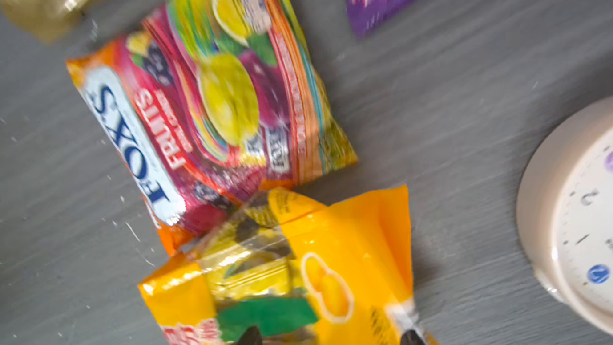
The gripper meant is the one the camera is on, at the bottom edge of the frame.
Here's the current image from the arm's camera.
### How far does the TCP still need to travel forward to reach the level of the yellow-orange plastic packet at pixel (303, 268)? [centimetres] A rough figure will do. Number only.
3

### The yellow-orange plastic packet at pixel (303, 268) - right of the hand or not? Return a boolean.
false

